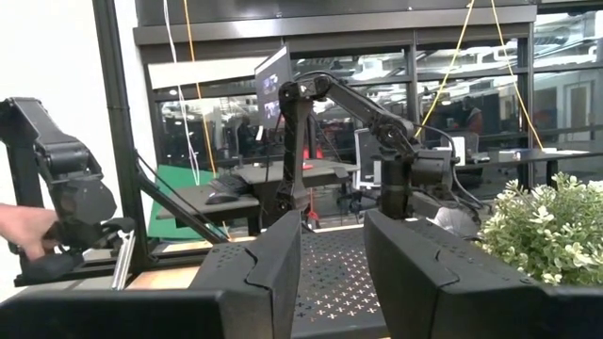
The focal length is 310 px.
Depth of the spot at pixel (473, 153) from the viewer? The spot at pixel (473, 153) sits about 121.8 in away.
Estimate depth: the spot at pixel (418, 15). The camera is 139.2 in from the spot at pixel (418, 15).
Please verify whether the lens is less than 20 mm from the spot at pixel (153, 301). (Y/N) N
